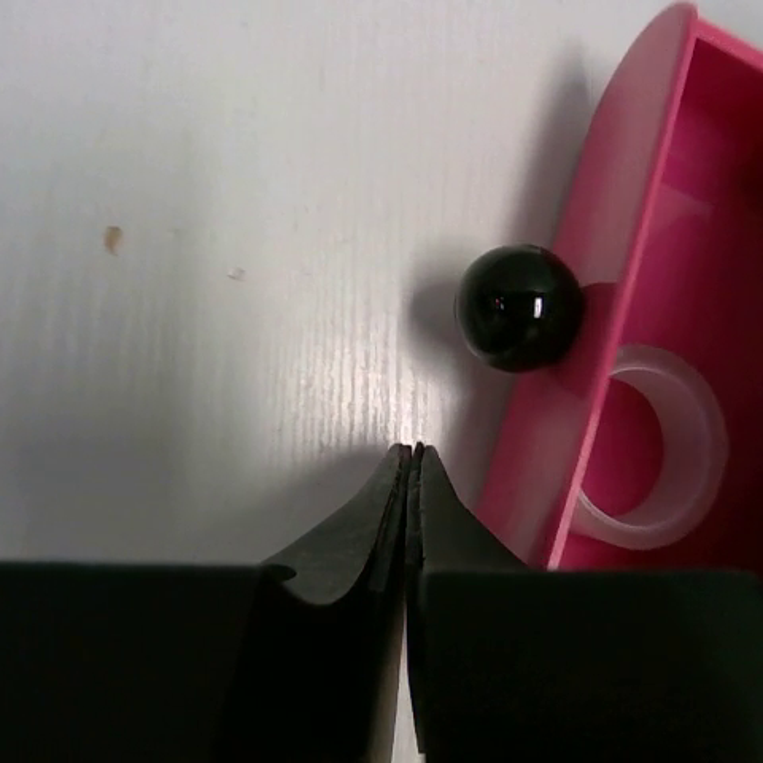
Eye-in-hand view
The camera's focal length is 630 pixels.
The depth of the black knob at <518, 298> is 139mm.
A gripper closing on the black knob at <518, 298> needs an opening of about 29mm.
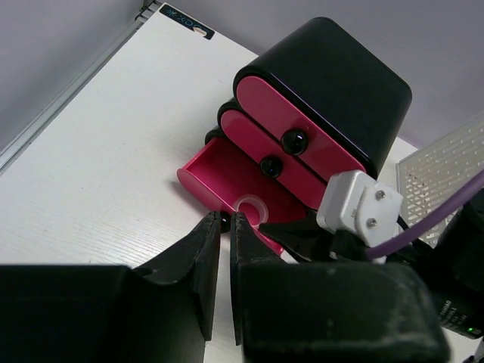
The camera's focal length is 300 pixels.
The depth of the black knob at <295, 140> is 317mm.
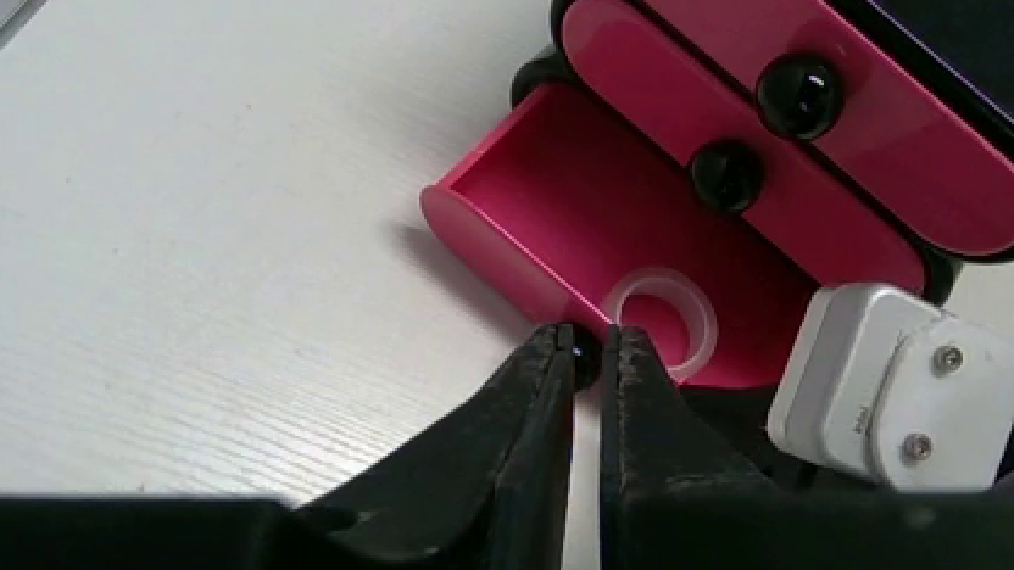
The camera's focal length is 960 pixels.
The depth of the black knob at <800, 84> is 316mm.
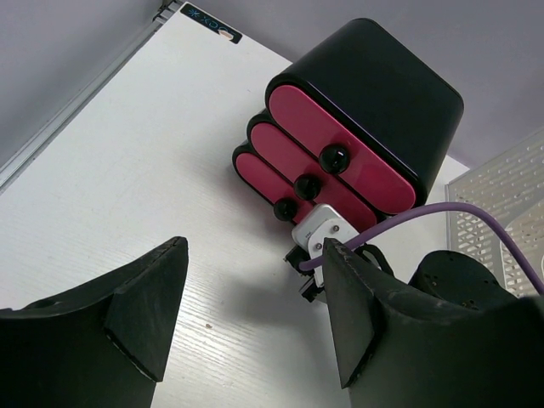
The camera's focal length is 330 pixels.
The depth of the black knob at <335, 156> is 316mm.
